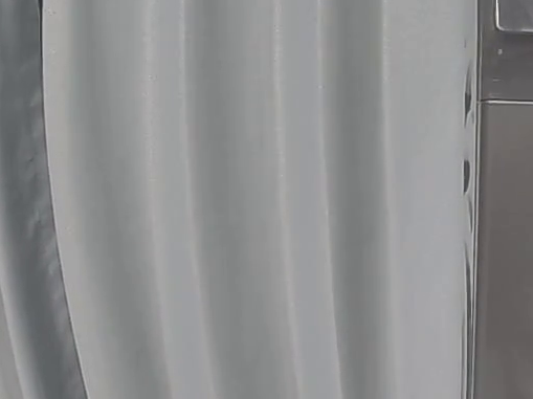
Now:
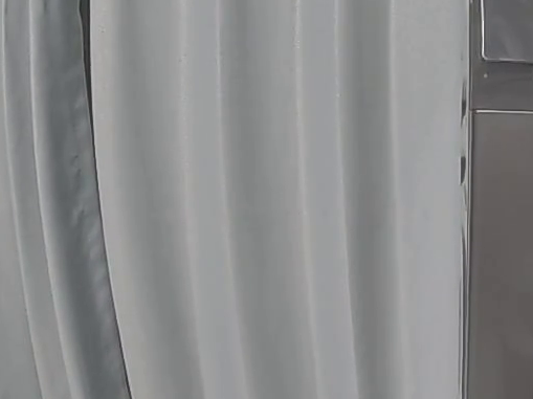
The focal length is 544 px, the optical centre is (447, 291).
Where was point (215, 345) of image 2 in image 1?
[186, 371]
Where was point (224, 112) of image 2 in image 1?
[190, 108]
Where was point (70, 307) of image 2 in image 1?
[26, 328]
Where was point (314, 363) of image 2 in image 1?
[297, 392]
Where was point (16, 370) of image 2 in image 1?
out of view
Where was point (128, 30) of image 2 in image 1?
[85, 16]
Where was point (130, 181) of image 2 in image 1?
[87, 188]
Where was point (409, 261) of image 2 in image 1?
[404, 278]
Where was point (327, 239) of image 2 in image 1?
[309, 254]
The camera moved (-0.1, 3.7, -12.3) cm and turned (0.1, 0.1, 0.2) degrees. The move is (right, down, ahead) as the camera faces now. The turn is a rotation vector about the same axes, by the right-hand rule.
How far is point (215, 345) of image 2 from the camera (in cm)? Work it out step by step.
Match in image 1: (186, 371)
Lens distortion: too large to triangulate
Depth by eye ≈ 99.0 cm
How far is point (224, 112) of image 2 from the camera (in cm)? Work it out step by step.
Match in image 1: (190, 108)
Lens distortion: too large to triangulate
Depth by eye ≈ 83.2 cm
